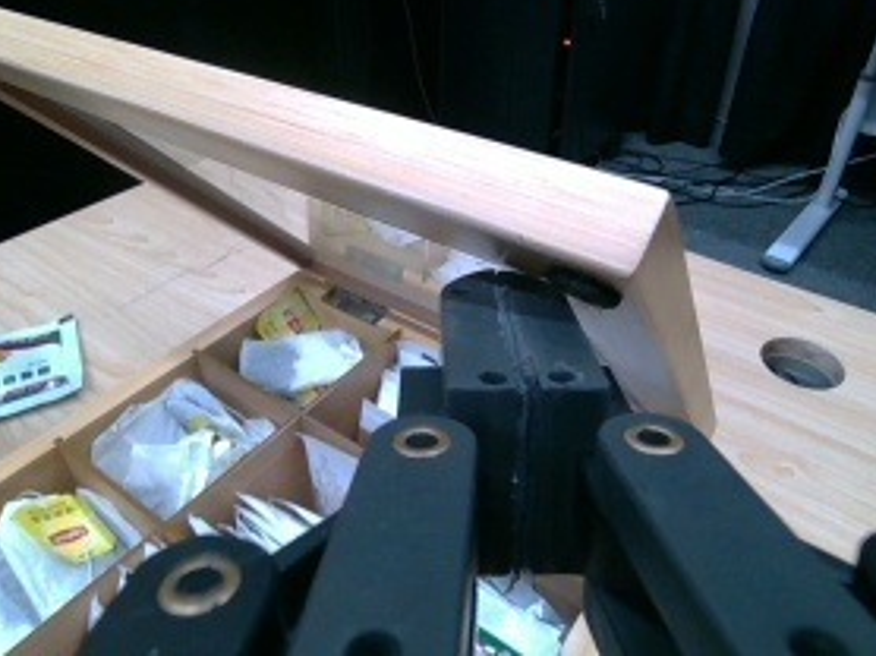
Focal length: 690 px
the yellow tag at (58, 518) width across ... 2 centimeters
